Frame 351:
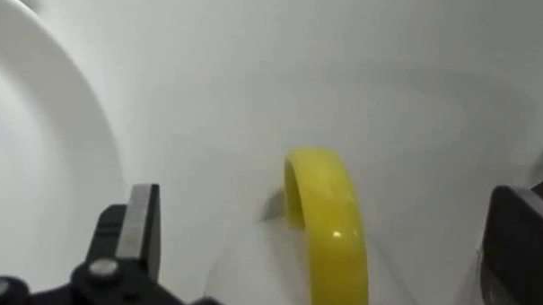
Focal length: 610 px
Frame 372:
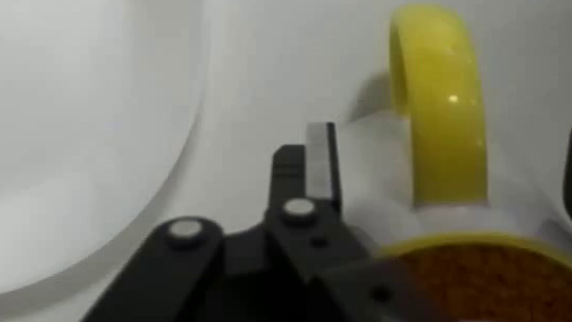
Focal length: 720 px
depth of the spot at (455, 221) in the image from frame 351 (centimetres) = 25.6
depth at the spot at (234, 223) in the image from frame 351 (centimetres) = 24.8
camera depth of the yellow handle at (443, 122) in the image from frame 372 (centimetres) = 15.5
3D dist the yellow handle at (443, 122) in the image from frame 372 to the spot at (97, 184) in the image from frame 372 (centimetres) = 12.2
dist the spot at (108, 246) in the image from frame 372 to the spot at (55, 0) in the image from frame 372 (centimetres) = 8.5
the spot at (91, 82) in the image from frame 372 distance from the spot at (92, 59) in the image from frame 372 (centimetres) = 0.7
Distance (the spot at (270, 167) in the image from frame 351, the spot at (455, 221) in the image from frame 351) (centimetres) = 7.7
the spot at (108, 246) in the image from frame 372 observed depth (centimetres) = 25.1
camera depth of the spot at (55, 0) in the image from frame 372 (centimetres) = 22.1
